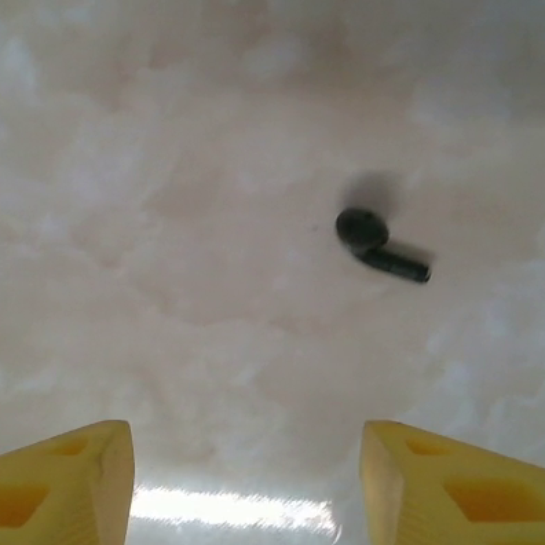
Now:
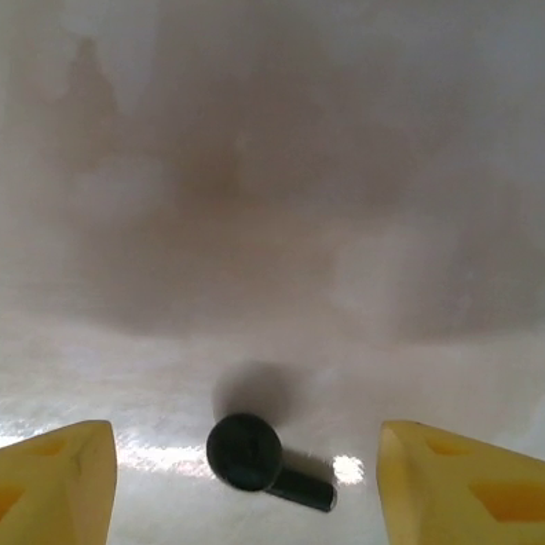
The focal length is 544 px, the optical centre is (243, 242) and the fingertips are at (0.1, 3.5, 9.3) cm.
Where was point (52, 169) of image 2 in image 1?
[228, 49]
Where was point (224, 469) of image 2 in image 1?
[344, 236]
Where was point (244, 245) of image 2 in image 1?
[351, 86]
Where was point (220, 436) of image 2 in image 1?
[344, 216]
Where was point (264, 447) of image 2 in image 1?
[375, 219]
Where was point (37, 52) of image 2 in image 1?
out of view
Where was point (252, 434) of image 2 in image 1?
[367, 212]
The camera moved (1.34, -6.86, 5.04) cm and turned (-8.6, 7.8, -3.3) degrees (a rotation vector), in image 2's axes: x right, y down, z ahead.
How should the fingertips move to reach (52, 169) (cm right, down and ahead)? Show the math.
In image 1: (228, 49)
Lens distortion: small
Corrected for the turn = (228, 49) rotated by (8.6, -7.8, 3.3) degrees = (164, -55)
Shift in y = -55 - 169 = -224 px
Pixels from centre = -55 - 242 = -297 px
Depth = (focal length * move down - pixels from centre * move ahead) / shift = (544 * (-6.86) - (-297) * 5.04) / (-224) = (-3731.84 - (-1496.88)) / (-224) = -2234.96 / (-224) = 10.0 cm
Right of the camera = (x - centre x) * depth / focal length = (52 - 243) * 10.0 / 544 = -3.5 cm
Down from the camera = (y - centre y) * depth / focal length = (169 - 242) * 10.0 / 544 = -1.3 cm
Offset = (right, down, depth) - fingertips = (-3.5, -1.3, 10.0) - (0.1, 3.5, 9.3) = (-3.6, -4.8, 0.7) cm
If I closed now, would that point be between the fingertips? no
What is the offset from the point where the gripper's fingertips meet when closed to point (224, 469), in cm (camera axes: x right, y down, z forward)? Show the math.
In image 1: (344, 236)
Lens distortion: small
Corrected for the turn = (344, 236) rotated by (8.6, -7.8, 3.3) degrees = (272, 158)
Shift in y = 158 - 469 = -311 px
Pixels from centre = 158 - 242 = -84 px
Depth = (focal length * move down - pixels from centre * move ahead) / shift = (544 * (-6.86) - (-84) * 5.04) / (-311) = (-3731.84 - (-423.36)) / (-311) = -3308.48 / (-311) = 10.6 cm
Right of the camera = (x - centre x) * depth / focal length = (224 - 243) * 10.6 / 544 = -0.4 cm
Down from the camera = (y - centre y) * depth / focal length = (469 - 242) * 10.6 / 544 = 4.4 cm
Offset = (right, down, depth) - fingertips = (-0.4, 4.4, 10.6) - (0.1, 3.5, 9.3) = (-0.5, 0.9, 1.3) cm
If I closed now, would that point be between the fingertips? maybe
